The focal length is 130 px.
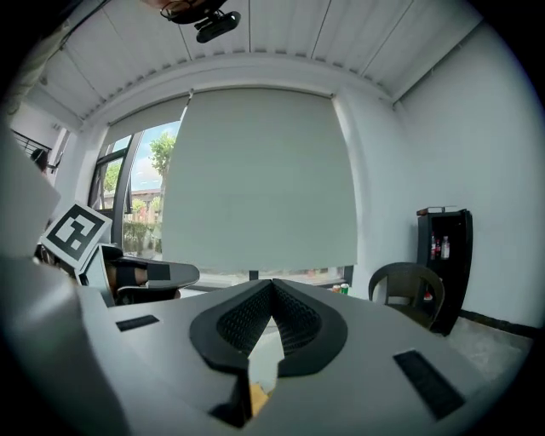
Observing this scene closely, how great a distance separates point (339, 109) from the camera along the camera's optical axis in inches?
46.17

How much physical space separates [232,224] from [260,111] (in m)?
1.183

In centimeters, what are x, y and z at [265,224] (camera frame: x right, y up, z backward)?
(-5.5, -6.4, -100.0)

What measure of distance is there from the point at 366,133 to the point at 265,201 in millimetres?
1246

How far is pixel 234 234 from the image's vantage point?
97.7 centimetres

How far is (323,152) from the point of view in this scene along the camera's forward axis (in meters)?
1.109

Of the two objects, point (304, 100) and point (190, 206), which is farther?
point (304, 100)

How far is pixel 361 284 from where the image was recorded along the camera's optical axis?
0.941 metres

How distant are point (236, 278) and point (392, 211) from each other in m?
1.569

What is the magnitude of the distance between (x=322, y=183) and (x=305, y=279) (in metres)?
0.926

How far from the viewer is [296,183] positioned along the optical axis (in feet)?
3.456

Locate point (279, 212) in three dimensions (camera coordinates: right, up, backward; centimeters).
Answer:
(5.9, 3.0, -101.7)

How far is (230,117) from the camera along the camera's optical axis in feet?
3.565

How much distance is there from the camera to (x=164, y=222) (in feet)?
3.104

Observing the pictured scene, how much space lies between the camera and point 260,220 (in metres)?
1.001

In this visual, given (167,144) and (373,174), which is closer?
(373,174)
